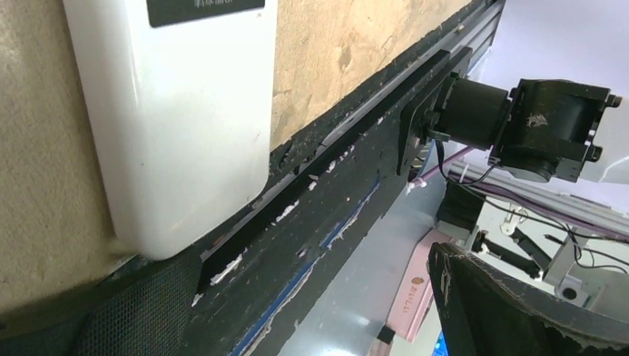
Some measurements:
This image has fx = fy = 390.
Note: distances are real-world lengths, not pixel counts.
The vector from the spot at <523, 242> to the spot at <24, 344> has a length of 139 cm.
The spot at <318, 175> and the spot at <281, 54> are 8 cm apart.
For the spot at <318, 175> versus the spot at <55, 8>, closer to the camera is the spot at <55, 8>.
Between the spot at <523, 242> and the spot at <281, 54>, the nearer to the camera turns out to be the spot at <281, 54>.
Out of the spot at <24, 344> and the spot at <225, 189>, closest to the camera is the spot at <24, 344>.
